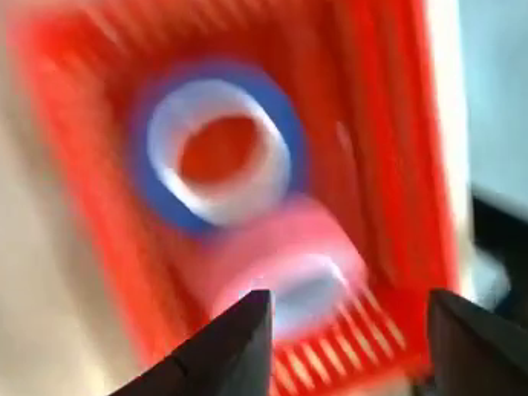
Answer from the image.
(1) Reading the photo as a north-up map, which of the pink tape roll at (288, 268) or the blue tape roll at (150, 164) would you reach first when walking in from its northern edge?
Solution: the blue tape roll
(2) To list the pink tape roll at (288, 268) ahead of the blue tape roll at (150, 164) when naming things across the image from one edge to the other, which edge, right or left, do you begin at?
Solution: right
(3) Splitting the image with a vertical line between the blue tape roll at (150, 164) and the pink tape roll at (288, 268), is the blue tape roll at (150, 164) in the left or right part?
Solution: left
